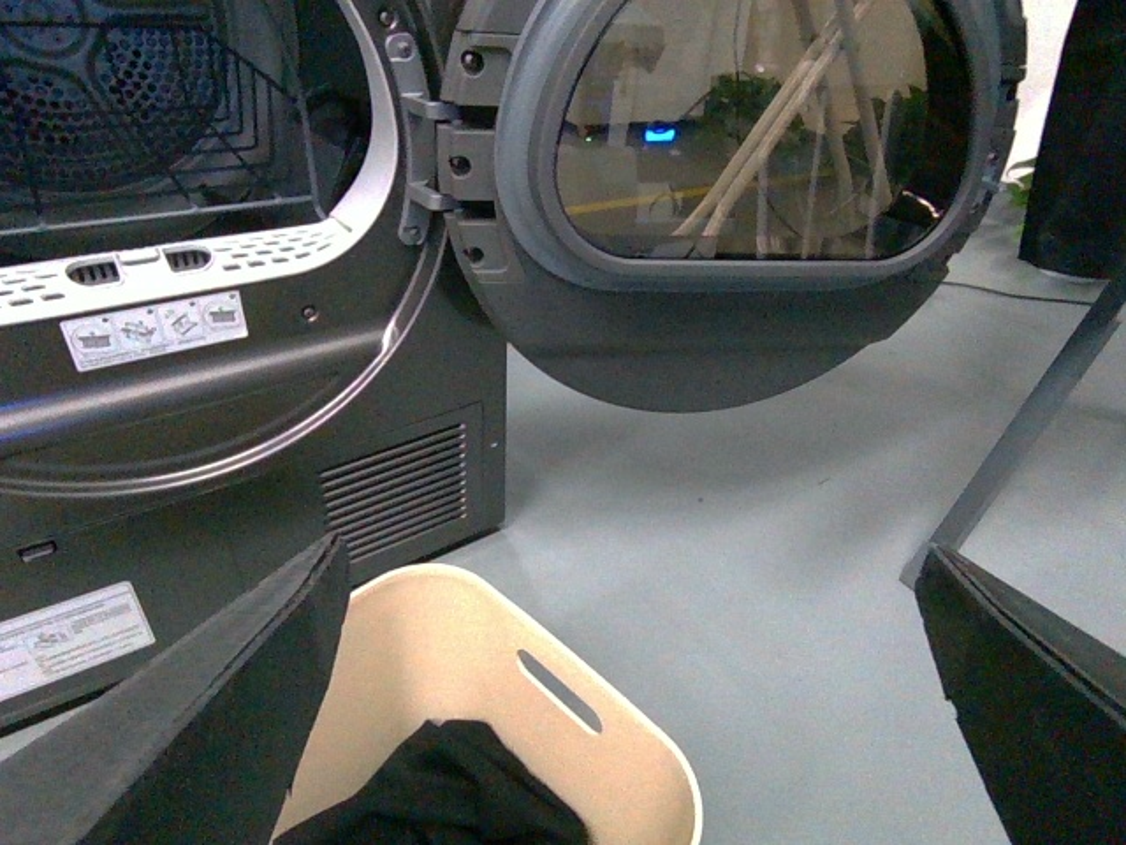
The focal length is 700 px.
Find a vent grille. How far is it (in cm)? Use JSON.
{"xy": [396, 495], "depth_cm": 73.6}
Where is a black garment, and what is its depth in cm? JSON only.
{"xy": [442, 794], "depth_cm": 49.6}
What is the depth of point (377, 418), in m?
0.68
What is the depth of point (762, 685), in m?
0.69
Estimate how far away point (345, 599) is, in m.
0.10
